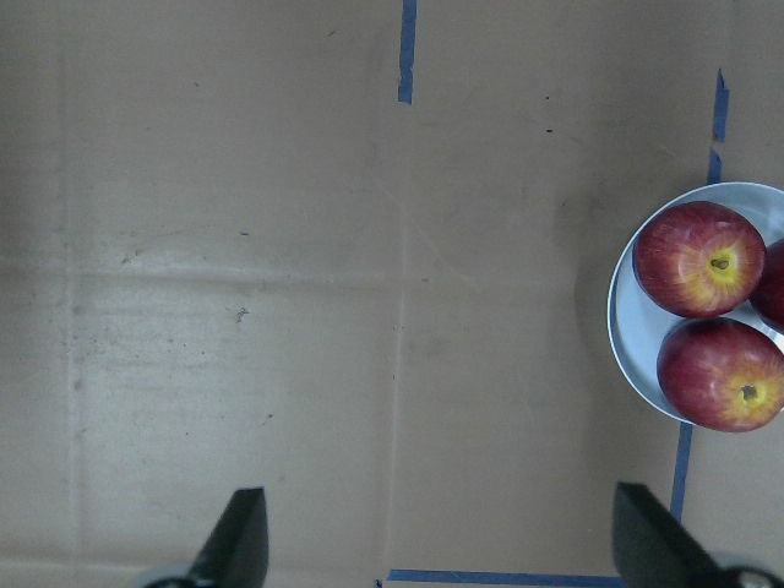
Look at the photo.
- What's the remaining forward stroke to the plate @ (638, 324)? Answer in a sentence.
- That'd be 27.2 centimetres.
- To grab the plate, do I steer left or right? Answer in a sentence.
- That's right.
- in gripper frame, up/down to the plate? Answer in a sentence.
- I'd say 0.8 centimetres up.
